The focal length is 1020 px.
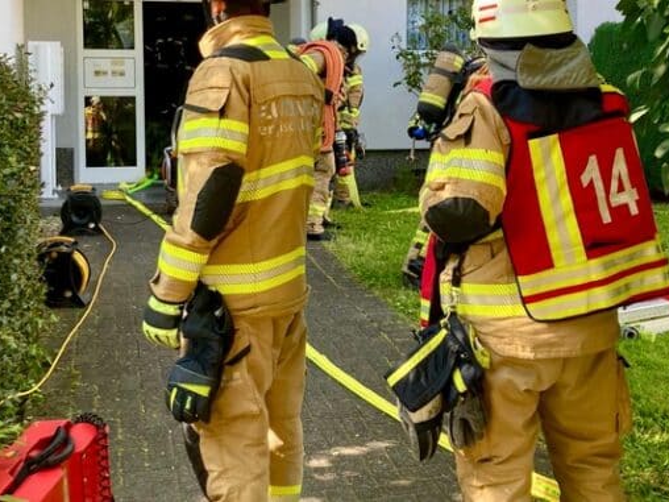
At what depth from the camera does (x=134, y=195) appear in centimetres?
1319

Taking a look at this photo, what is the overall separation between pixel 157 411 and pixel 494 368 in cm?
260

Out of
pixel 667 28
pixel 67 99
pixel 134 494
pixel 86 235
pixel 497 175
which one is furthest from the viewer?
pixel 67 99

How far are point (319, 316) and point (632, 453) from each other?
3.02 meters

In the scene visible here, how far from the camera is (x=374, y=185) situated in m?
14.1

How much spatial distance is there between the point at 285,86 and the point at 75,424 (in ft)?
4.10

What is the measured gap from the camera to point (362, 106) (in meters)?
13.9

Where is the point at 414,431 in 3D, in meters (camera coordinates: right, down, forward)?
(0.25, 0.57, 3.23)

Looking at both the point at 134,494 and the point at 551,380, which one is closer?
the point at 551,380

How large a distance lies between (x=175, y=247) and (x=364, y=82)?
11.0 metres

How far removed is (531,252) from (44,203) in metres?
9.62

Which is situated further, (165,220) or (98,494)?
(165,220)

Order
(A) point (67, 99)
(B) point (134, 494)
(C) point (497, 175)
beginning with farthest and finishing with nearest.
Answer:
(A) point (67, 99) > (B) point (134, 494) > (C) point (497, 175)

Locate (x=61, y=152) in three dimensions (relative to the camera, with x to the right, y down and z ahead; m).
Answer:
(-3.68, -1.33, 13.70)

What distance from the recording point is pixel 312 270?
8.97 metres

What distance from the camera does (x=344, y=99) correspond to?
36.0 feet

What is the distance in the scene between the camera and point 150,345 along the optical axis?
6490 mm

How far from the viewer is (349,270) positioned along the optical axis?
8.92 m

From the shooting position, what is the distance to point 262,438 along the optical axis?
325 cm

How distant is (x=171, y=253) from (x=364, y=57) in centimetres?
1100

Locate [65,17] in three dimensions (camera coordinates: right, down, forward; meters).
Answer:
(-3.61, -3.13, 13.64)

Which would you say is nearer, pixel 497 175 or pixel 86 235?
pixel 497 175

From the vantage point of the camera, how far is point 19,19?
11.6m
